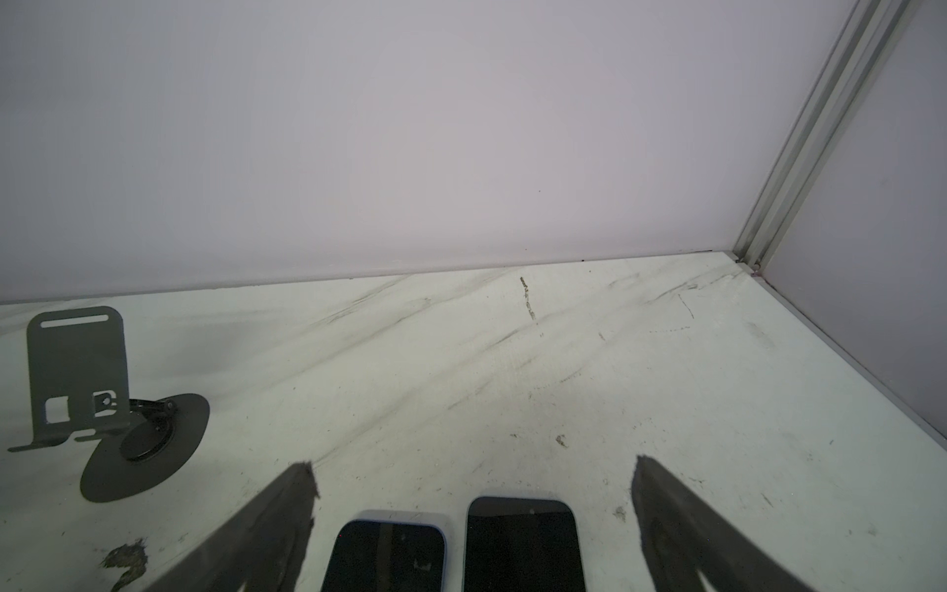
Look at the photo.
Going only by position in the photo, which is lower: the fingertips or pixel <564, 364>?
the fingertips
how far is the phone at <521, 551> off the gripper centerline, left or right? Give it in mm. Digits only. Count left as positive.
-34
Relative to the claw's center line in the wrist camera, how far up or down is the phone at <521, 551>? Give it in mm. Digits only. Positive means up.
-139
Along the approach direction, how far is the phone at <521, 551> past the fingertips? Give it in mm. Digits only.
51
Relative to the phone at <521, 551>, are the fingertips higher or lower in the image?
higher
